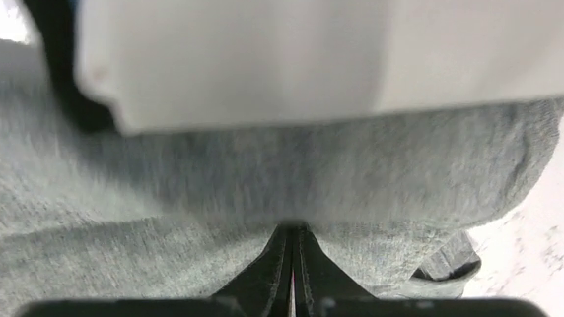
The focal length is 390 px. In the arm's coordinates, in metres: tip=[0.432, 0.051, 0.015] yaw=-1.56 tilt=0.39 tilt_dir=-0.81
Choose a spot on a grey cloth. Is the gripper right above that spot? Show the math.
Grey cloth: at (103, 215)
Spot straight below the gripper: (290, 226)
Offset right in the picture ≈ -0.063 m
Offset up in the picture ≈ 0.022 m
Picture right, in the arm's axes = (cos(yaw), sin(yaw)) = (cos(-1.56), sin(-1.56)) = (0.011, -1.000)
Picture up, in the arm's axes = (-sin(yaw), cos(yaw)) = (1.000, 0.011)
Move = offset right · picture right + offset up · picture up = -0.063 · (0.011, -1.000) + 0.022 · (1.000, 0.011) = (0.021, 0.063) m
Goal = tip + move = (0.432, 0.051) + (0.021, 0.063) = (0.453, 0.114) m
Length of the move = √(0.021² + 0.063²) = 0.066 m
Lined up (within 0.02 m)? 0.066 ≥ 0.02, so no
